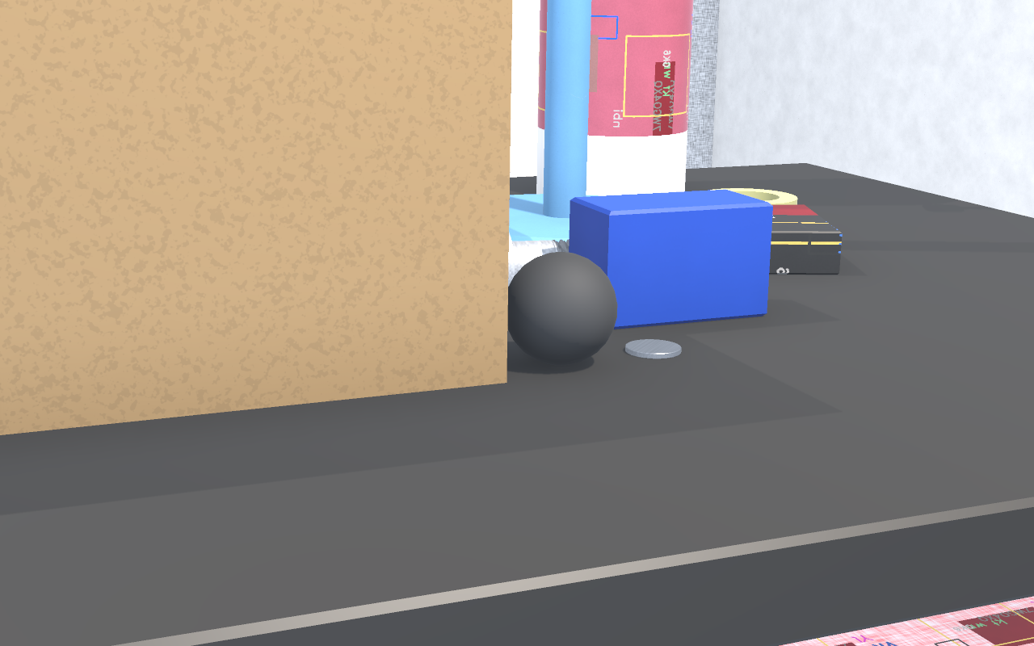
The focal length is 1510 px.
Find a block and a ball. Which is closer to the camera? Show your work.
Block: at (678, 253), depth ≈ 58.6 cm
Ball: at (561, 308), depth ≈ 51.1 cm
Depths: 51.1 < 58.6
Closer: ball
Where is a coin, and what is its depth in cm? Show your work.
Position in the image: (653, 349)
Edge pixels: (625, 348), (680, 348)
Size in pixels = 680 - 625 = 55 px
Actual size ≈ 2.0 cm
Distance from the camera = focal length × actual size / size in pixels = 1510 × 2.0 / 55 = 54.9 cm
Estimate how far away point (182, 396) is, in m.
0.468
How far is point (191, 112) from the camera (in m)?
0.449
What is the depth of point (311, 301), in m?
0.477
